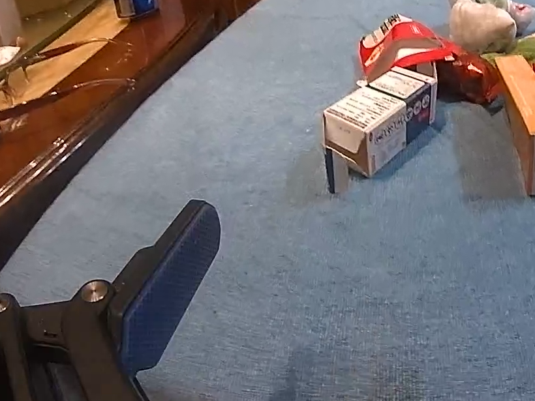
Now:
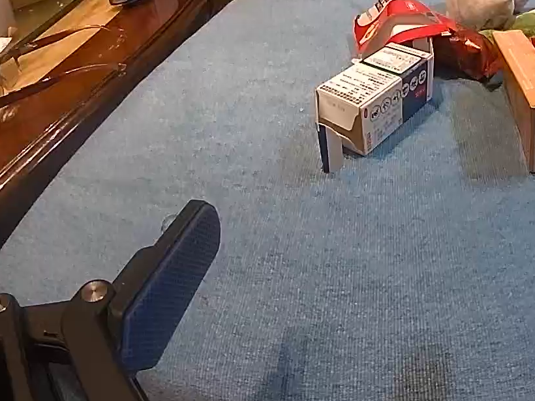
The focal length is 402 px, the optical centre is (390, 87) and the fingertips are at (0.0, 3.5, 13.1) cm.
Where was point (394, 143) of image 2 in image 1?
[398, 165]
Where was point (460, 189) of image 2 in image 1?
[460, 211]
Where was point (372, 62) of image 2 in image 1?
[377, 87]
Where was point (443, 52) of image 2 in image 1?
[446, 76]
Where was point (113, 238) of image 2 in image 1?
[125, 251]
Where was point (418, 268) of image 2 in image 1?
[419, 286]
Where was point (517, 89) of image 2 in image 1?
[517, 114]
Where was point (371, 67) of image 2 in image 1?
[376, 91]
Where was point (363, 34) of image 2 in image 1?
[368, 56]
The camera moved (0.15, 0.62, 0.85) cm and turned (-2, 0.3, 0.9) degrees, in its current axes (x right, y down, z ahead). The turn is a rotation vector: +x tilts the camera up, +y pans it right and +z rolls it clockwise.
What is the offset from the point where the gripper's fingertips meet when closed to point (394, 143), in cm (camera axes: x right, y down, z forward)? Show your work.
Same point in image 1: (398, 165)
Lens distortion: small
Corrected for the turn = (398, 165) rotated by (2, -0.3, -0.9) degrees = (397, 150)
Disparity in y = 150 - 143 = 7 px, too small to triangulate
Estimated depth ≈ 24.1 cm
Right of the camera = (x - centre x) * depth / focal length = (394 - 390) * 24.1 / 402 = 0.2 cm
Down from the camera = (y - centre y) * depth / focal length = (143 - 87) * 24.1 / 402 = 3.4 cm
From the fingertips = (right, down, depth) - fingertips = (0.2, 3.4, 24.1) - (0.0, 3.5, 13.1) = (0.2, -0.1, 11.0) cm
Between the fingers? no
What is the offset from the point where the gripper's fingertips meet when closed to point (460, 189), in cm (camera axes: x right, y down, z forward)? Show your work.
Same point in image 1: (460, 211)
Lens distortion: small
Corrected for the turn = (460, 211) rotated by (2, -0.3, -0.9) degrees = (459, 195)
Disparity in y = 195 - 189 = 6 px, too small to triangulate
Estimated depth ≈ 20.6 cm
Right of the camera ≈ 3.7 cm
Down from the camera ≈ 5.4 cm
From the fingertips = (right, down, depth) - fingertips = (3.7, 5.4, 20.6) - (0.0, 3.5, 13.1) = (3.7, 1.9, 7.5) cm
Between the fingers? no
